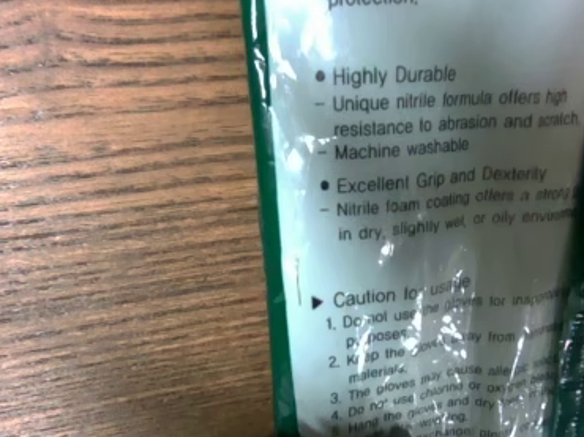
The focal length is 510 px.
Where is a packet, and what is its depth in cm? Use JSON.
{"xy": [420, 89], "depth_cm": 7.6}
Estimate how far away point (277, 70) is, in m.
0.076
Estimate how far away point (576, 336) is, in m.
0.095
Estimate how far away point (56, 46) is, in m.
0.072
